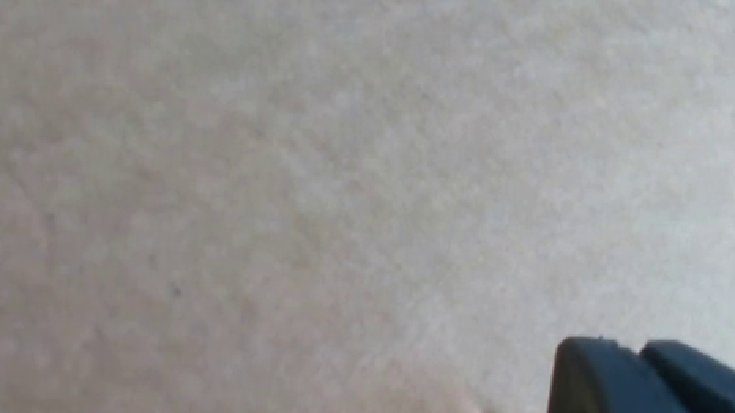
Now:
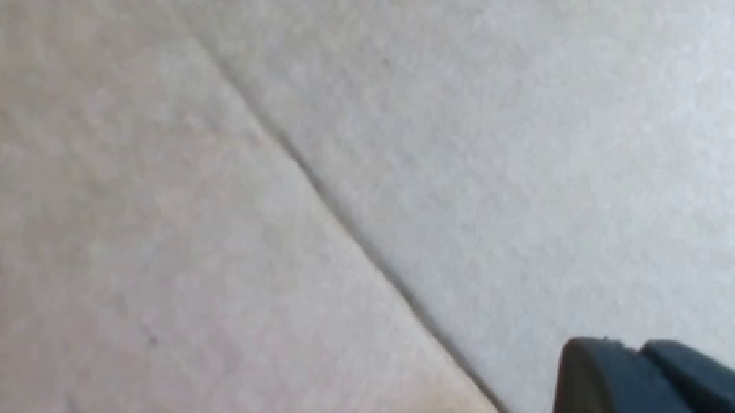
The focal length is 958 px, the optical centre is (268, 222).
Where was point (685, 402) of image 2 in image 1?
on the gripper
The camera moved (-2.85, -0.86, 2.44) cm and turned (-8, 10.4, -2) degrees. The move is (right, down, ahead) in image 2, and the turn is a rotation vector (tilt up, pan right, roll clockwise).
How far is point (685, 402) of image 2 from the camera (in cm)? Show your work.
Match in image 1: it moves with the camera, so can't triangulate
Depth by eye ≈ 10.1 cm
